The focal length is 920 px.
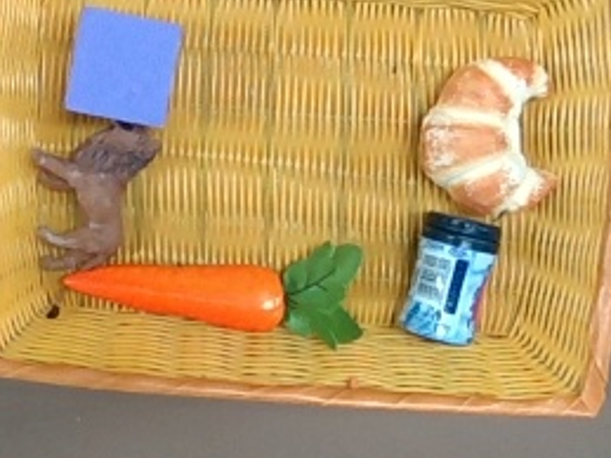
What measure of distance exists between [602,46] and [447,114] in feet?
0.329

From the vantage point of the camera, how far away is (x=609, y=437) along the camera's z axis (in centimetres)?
64.7

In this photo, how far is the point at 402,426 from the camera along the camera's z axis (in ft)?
2.076

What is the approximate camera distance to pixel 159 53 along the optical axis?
0.526 m

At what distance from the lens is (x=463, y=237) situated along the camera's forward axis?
58.0 centimetres

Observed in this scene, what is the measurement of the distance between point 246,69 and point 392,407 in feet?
0.768

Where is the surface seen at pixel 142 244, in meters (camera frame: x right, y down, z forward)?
(-0.109, 0.010, 0.603)

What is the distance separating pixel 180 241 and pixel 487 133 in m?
0.208

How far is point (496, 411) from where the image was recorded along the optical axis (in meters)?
0.582

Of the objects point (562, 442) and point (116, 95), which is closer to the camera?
point (116, 95)

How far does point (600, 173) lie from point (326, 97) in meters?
0.175

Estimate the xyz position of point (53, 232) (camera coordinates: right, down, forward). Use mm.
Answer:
(-163, 2, 576)

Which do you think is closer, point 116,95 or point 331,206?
point 116,95

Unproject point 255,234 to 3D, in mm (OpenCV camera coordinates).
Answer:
(-34, 4, 609)

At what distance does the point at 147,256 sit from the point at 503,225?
23.7cm

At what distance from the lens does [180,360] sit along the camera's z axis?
0.574 m

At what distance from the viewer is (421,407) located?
57.6cm

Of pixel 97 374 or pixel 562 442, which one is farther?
pixel 562 442

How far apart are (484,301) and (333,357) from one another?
0.112 meters

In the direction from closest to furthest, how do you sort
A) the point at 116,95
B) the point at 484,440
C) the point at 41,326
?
the point at 116,95 < the point at 41,326 < the point at 484,440

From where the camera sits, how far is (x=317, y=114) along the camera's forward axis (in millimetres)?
602

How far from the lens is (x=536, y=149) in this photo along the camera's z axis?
609 mm

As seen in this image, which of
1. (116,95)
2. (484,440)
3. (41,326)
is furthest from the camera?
(484,440)
